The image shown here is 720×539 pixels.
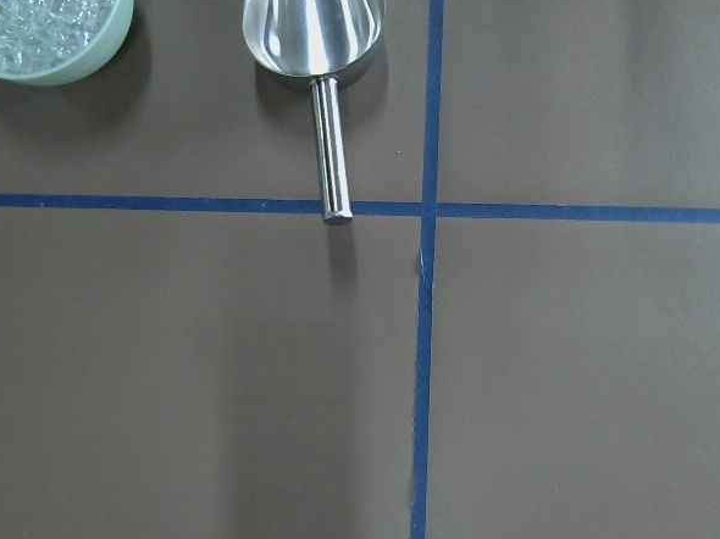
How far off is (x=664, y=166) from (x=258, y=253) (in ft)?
0.95

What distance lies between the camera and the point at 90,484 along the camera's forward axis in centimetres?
40.3

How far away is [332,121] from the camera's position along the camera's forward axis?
0.36 meters

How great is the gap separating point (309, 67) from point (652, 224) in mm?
258

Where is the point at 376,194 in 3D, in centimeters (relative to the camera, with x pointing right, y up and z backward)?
(1.2, 5.4, -40.2)

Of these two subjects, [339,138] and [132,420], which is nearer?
[339,138]

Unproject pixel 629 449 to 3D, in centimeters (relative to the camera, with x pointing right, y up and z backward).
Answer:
(17.9, -12.0, -37.6)

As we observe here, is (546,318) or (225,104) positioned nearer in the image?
(546,318)

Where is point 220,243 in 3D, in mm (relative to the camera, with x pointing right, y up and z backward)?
(-101, 19, -409)

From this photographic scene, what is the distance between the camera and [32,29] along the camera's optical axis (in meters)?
0.39

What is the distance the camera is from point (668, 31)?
0.39m

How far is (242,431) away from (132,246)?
15.6 cm

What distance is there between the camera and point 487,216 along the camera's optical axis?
395 millimetres

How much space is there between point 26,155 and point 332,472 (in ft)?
1.08

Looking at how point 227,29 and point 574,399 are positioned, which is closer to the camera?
point 574,399

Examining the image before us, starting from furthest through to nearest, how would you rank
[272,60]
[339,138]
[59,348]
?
[59,348], [272,60], [339,138]

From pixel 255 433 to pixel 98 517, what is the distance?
129 mm

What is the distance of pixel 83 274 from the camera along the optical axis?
41.6 cm

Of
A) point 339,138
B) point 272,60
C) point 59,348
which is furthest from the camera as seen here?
point 59,348

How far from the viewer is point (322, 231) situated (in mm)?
404

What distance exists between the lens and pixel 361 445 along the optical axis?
39.1 cm

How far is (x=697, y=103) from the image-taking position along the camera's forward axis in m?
0.39

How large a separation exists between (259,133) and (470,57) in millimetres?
162
